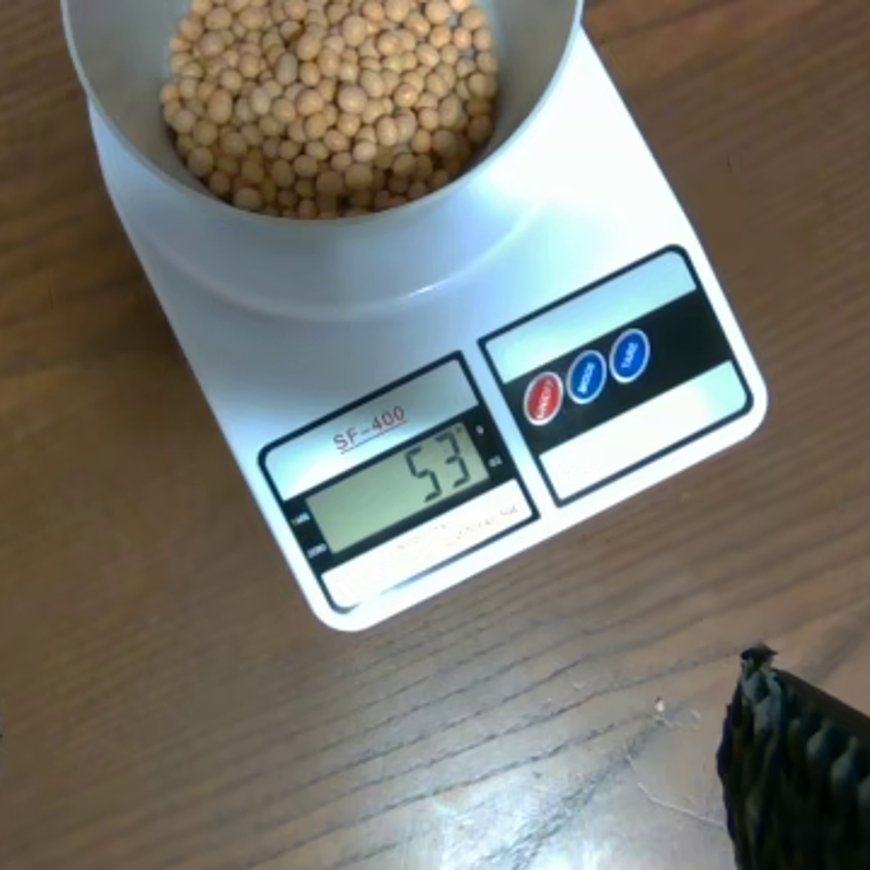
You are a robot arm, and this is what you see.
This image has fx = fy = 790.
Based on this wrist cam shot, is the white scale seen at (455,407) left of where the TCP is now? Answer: no
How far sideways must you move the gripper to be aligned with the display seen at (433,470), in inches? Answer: right by 0.8 inches
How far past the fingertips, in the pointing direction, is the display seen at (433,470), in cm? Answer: 13.4 centimetres
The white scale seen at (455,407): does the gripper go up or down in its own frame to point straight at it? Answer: down
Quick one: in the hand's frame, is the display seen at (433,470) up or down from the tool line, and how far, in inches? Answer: down by 1.5 inches
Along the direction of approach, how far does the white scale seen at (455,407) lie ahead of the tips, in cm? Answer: 14.1 centimetres
